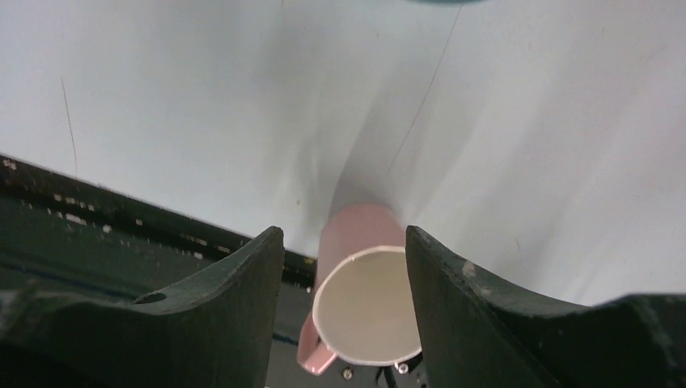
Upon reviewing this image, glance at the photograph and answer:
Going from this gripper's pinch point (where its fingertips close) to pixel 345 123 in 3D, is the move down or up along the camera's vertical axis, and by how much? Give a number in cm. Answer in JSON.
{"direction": "up", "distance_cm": 7.5}

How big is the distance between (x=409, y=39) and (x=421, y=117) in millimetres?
61

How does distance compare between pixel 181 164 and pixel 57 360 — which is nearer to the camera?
pixel 57 360

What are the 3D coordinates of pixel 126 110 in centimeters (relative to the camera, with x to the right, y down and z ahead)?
(-16.8, -6.5, 26.3)

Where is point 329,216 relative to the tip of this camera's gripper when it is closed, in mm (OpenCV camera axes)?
(-14, 1, 153)

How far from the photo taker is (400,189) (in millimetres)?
301

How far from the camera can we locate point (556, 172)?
0.31m

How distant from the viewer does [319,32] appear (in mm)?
260

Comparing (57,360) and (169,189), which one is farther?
(169,189)

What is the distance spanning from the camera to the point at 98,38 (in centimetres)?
24.8

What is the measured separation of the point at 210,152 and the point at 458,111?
8.04 inches

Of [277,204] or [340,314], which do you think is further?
[277,204]

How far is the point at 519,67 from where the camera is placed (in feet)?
0.92

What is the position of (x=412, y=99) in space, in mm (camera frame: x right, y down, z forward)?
(54, -78, 280)

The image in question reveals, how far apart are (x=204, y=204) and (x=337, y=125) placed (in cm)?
12.9

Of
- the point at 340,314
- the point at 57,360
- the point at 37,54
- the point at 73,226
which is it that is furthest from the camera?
the point at 73,226

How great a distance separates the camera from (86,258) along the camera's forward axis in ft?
0.96

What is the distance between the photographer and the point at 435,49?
0.889 feet

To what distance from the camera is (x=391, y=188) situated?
300 mm

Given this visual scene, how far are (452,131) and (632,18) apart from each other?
16.8 centimetres

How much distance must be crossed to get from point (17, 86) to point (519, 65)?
15.10 inches

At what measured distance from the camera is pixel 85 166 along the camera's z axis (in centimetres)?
27.3

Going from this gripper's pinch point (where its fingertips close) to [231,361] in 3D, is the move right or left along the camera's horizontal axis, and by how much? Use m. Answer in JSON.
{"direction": "left", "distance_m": 0.026}

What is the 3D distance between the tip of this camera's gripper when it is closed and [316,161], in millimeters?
147

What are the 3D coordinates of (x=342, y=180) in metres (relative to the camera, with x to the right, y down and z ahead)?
(-0.003, -0.013, 0.294)

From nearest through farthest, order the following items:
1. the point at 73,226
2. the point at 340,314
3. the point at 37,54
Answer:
the point at 340,314, the point at 37,54, the point at 73,226

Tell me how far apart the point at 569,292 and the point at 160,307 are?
39.3 centimetres
